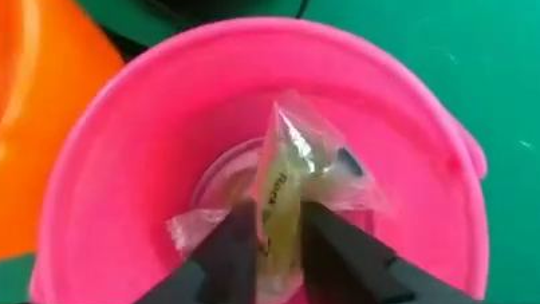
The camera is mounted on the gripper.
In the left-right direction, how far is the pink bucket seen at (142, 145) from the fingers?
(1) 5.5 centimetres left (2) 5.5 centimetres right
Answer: 1
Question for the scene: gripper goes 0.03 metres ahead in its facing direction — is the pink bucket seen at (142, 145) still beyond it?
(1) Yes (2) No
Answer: 1
